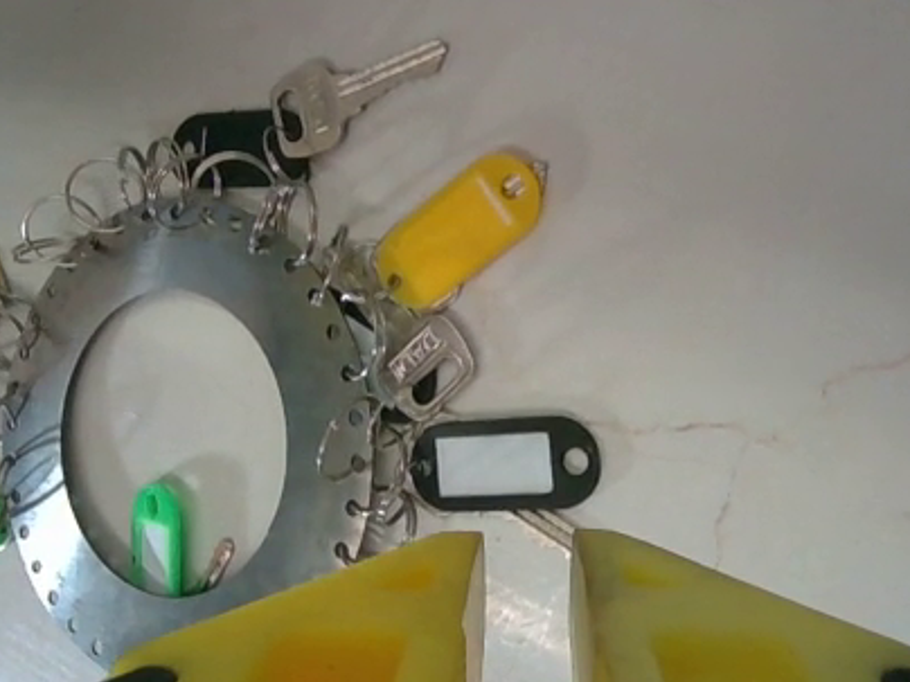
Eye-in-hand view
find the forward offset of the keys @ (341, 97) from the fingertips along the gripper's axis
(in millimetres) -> roughly 162 millimeters
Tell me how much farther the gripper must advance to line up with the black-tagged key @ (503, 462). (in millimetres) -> roughly 100 millimeters
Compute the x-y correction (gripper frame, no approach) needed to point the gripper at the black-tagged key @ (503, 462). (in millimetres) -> 5 millimeters left, 68 millimeters down
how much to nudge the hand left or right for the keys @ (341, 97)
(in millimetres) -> 50 millimeters left
